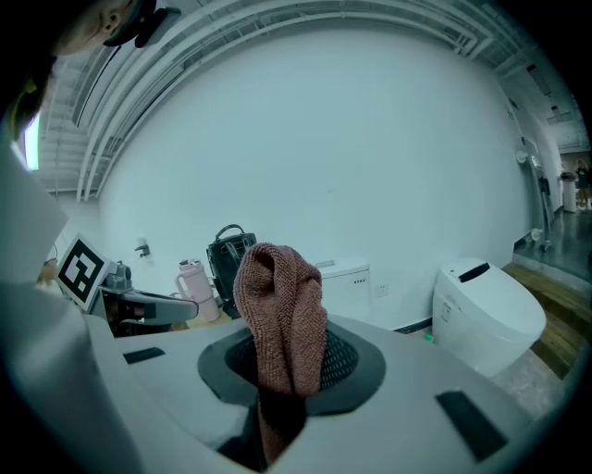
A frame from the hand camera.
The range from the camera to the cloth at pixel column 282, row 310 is 2.8 inches.
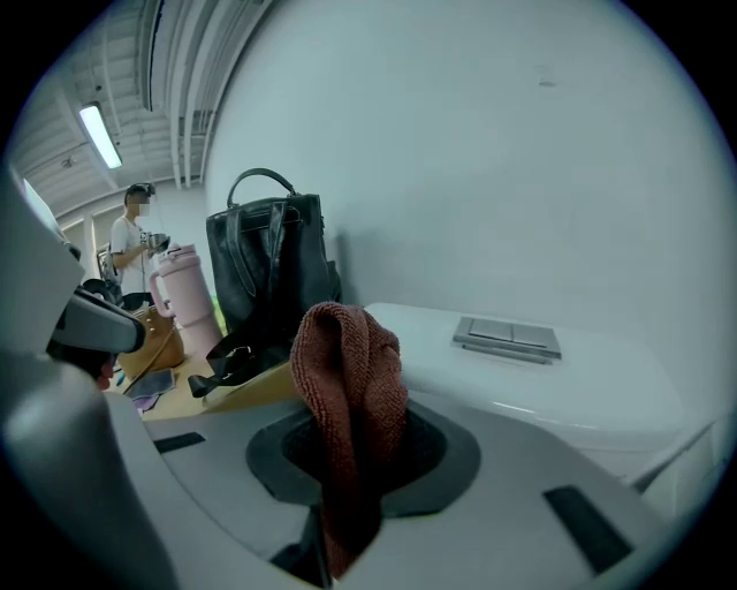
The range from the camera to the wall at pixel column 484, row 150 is 7.1 inches.
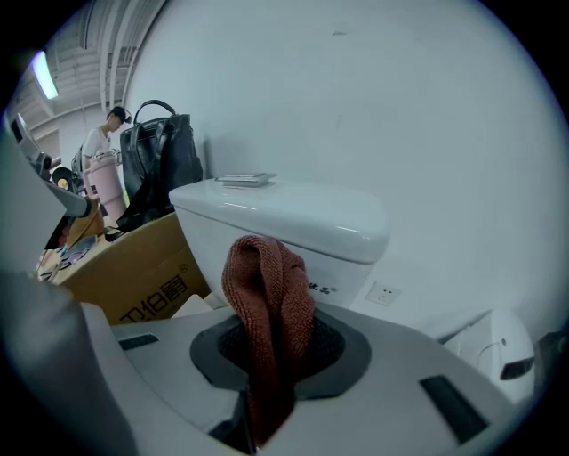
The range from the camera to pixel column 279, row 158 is 11.6 inches.
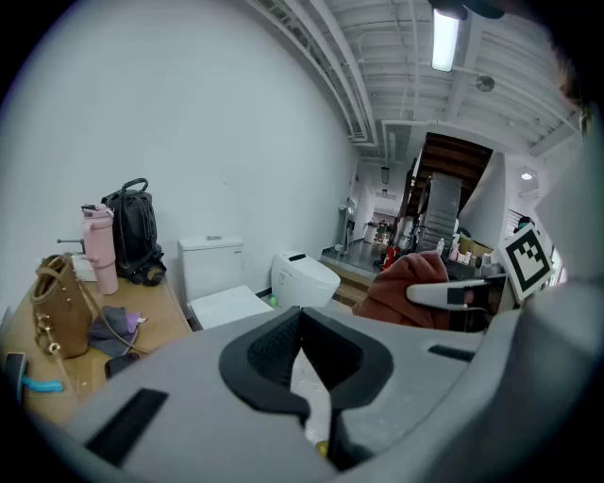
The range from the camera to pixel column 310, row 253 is 82.0 inches.
